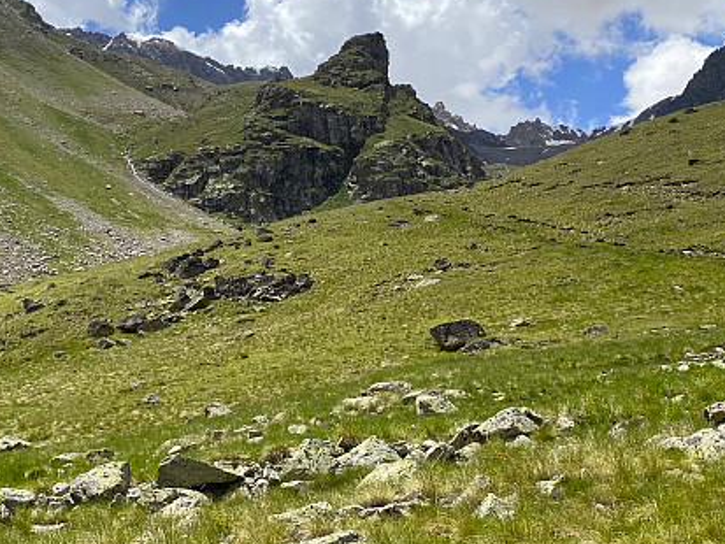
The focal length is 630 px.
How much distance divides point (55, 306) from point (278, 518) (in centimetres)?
5267

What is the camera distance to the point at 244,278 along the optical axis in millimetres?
57704

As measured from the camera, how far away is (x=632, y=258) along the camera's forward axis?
5149 cm

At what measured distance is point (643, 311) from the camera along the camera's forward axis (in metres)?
38.1

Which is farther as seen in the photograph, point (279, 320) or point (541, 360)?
point (279, 320)

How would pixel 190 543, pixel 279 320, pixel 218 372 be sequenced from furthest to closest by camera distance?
pixel 279 320, pixel 218 372, pixel 190 543

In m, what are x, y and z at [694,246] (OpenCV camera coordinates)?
(25.14, -2.33, 53.38)

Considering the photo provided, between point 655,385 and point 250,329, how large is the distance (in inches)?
1230

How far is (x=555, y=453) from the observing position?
13412 millimetres

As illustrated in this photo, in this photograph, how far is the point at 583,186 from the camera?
8256cm

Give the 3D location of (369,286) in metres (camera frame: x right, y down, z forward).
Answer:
(0.21, 1.08, 53.59)

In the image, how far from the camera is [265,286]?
55.3m

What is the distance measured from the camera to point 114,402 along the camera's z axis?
31096 mm

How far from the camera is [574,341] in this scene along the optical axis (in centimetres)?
3284

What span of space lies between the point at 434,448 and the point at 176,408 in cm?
1756

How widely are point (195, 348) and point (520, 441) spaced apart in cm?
3174

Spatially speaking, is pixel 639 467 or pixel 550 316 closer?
pixel 639 467

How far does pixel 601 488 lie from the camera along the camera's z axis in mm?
11446

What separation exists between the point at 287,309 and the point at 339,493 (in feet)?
125

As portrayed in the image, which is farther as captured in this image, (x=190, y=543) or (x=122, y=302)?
(x=122, y=302)

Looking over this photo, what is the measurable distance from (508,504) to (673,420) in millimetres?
6745

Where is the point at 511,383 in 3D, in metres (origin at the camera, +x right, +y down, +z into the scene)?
(5.02, 3.79, 23.95)

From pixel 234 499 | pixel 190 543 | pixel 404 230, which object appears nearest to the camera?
pixel 190 543
